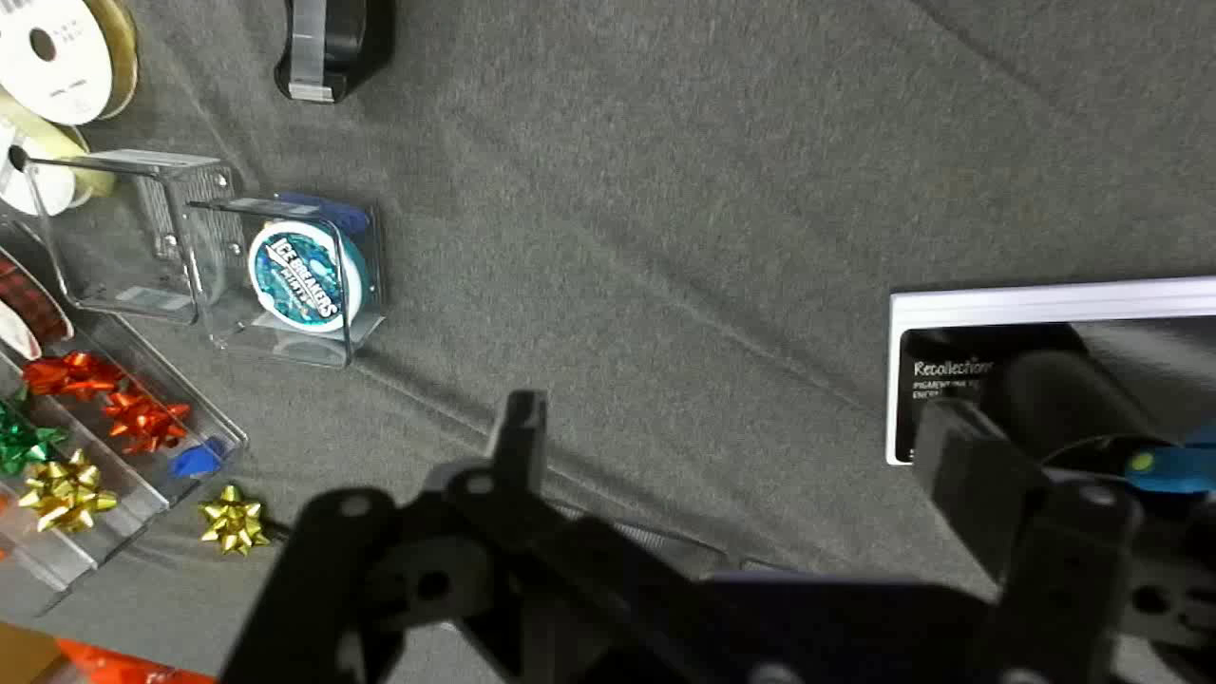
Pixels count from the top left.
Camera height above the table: 17.0 in
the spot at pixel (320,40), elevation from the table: 2.2 in
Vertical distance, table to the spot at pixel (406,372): 0.0 in
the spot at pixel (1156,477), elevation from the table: 5.4 in
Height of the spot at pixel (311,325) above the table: 2.0 in
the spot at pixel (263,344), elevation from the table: 2.4 in
